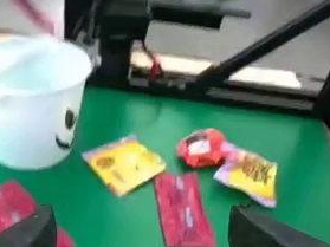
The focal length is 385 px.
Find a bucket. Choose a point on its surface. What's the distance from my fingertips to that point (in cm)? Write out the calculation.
Where the fingertips would meet: at (145, 222), depth ≈ 11.0 cm
Bucket: at (26, 98), depth ≈ 38.6 cm
Ahead = object depth - fingertip depth = 38.6 - 11.0 = 27.6 cm
Right of the fingertips ≈ -9.4 cm
Down from the fingertips ≈ -7.6 cm
Distance = sqrt(ahead^2 + right^2 + down^2) = sqrt(27.6^2 + (-9.4)^2 + (-7.6)^2) = 30.1 cm
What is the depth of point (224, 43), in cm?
294.9
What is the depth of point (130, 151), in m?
0.503
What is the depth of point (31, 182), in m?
0.446
